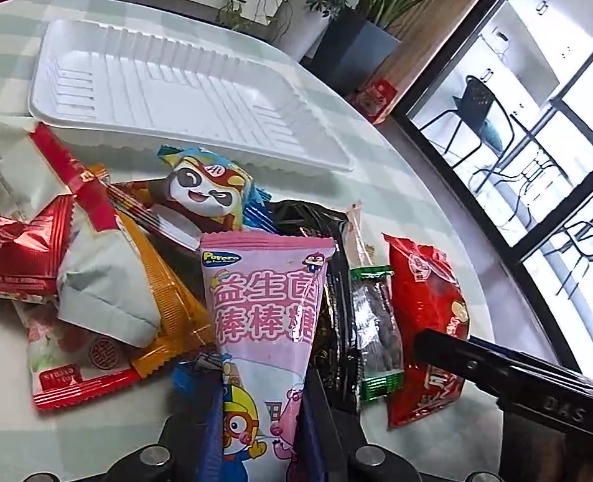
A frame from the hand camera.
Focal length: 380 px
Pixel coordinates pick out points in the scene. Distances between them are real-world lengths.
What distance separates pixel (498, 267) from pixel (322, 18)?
around 198.1 centimeters
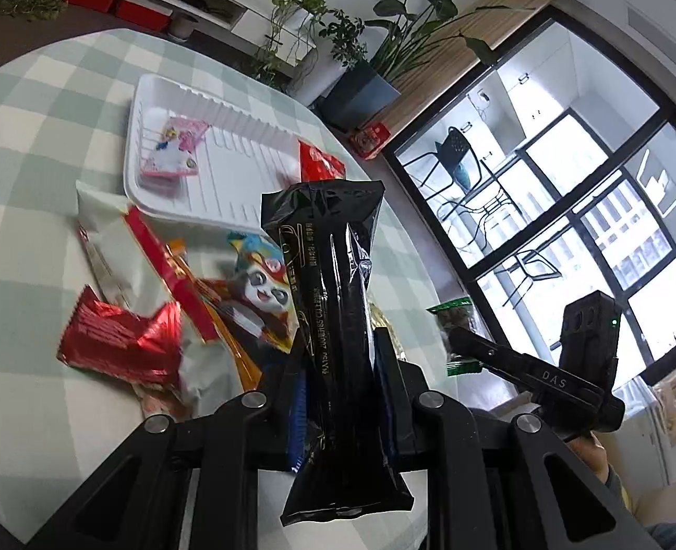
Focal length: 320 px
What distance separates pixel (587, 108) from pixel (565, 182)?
around 115.8 centimeters
